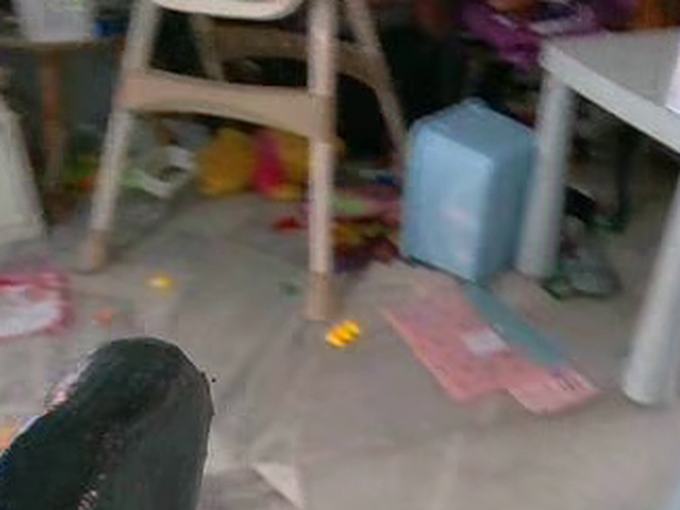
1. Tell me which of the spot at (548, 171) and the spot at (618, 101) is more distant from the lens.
The spot at (548, 171), it's more distant.
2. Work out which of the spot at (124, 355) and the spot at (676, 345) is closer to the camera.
I'd say the spot at (124, 355).
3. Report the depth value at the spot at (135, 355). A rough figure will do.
Looks like 10 cm.
